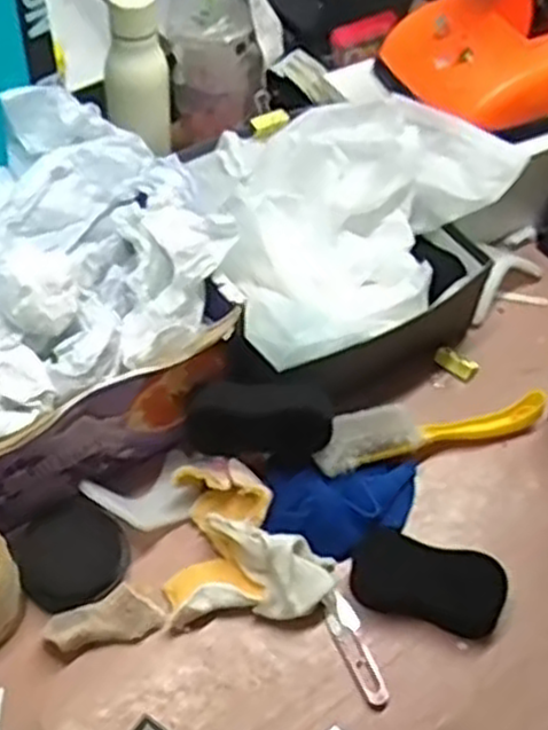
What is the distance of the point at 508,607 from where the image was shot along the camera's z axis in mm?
706

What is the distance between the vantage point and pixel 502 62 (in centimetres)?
93.0

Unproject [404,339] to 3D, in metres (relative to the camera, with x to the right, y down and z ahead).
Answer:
(0.128, -0.022, 0.877)

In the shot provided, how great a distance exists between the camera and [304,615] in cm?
70.2

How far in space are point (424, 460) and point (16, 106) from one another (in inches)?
19.10

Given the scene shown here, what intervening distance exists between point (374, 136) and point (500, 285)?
23.4 cm

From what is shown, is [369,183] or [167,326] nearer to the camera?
[167,326]

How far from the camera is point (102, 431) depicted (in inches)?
28.10

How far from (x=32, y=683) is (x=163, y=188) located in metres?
0.444

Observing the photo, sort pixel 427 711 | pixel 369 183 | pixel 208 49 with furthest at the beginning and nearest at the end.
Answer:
1. pixel 208 49
2. pixel 369 183
3. pixel 427 711

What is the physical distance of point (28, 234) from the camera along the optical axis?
73.9 cm

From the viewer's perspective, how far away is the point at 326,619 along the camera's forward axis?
705 mm

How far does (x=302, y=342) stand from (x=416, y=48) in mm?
371

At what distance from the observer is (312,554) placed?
0.714 meters

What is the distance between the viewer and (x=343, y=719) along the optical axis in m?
0.648

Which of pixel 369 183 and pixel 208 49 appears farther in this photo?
pixel 208 49

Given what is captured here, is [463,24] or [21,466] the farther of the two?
[463,24]

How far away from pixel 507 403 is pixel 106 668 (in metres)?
0.481

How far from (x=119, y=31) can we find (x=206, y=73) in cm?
12.4

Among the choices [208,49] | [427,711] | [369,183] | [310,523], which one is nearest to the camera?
[427,711]

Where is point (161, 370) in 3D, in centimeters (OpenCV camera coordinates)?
(-9.3, 0.6, 69.9)

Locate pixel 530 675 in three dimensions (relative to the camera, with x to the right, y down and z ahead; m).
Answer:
(0.207, 0.250, 0.677)

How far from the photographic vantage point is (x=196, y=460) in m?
0.768
